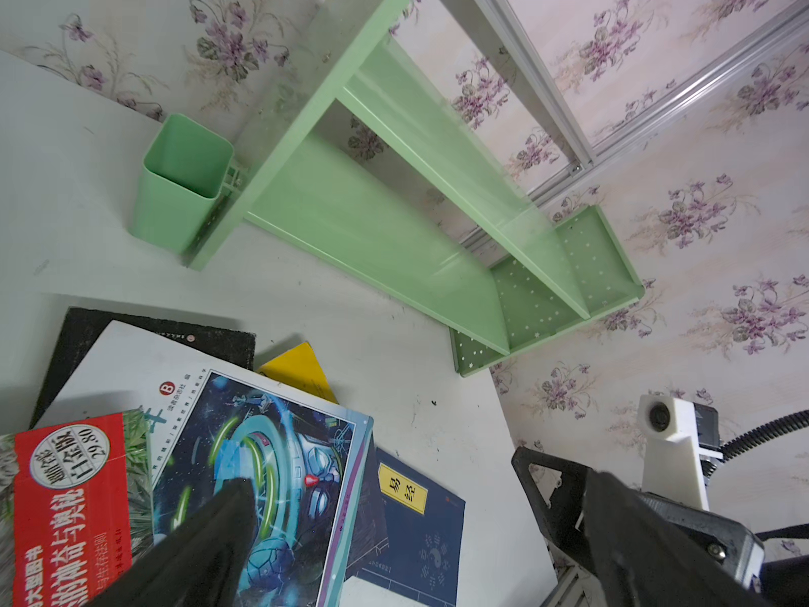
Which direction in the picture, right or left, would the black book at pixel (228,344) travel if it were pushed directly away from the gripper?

left

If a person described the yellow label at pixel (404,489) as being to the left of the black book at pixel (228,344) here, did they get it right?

no

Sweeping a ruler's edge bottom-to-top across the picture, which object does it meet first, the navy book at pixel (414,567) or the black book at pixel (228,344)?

the navy book

